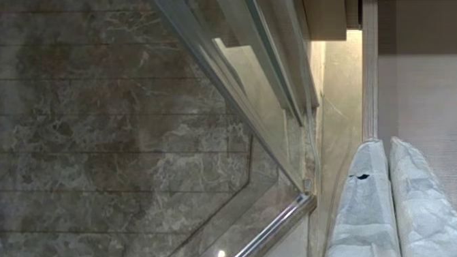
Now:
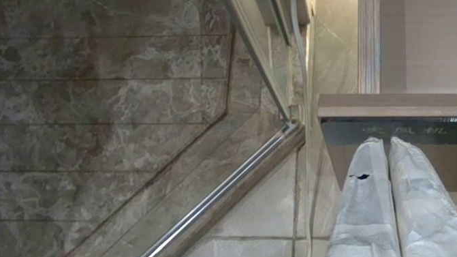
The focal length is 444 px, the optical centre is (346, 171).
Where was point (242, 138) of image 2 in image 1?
[263, 205]
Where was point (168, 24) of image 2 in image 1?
[198, 104]
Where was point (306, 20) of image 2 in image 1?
[315, 104]
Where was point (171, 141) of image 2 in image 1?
[203, 207]
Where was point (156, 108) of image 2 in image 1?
[190, 178]
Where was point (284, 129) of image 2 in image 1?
[298, 200]
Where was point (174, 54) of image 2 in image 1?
[203, 131]
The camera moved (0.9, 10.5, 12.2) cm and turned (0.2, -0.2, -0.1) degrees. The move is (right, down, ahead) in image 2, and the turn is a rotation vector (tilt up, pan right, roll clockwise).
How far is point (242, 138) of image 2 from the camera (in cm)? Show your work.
In image 1: (263, 205)
Lens distortion: small
With the camera's turn undone = (263, 205) rotated by (-0.2, 0.2, 0.1) degrees = (265, 206)
Parallax in y = 206 - 138 = 68 px
Pixels from centre = 206 - 171 = 35 px
Depth = (focal length × move down - pixels from centre × move ahead) / parallax = (444 × 10.5 - 35 × 12.2) / 68 = (4662 - 427) / 68 = 4235 / 68 = 62.3 cm
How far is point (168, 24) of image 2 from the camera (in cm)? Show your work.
In image 1: (198, 104)
Lens distortion: small
With the camera's turn undone = (198, 104) rotated by (-0.2, 0.2, 0.1) degrees = (200, 105)
Parallax in y = 105 - 24 = 81 px
Pixels from centre = 105 - 171 = -66 px
Depth = (focal length × move down - pixels from centre × move ahead) / parallax = (444 × 10.5 - (-66) × 12.2) / 81 = (4662 - (-805.2)) / 81 = 5467.2 / 81 = 67.5 cm
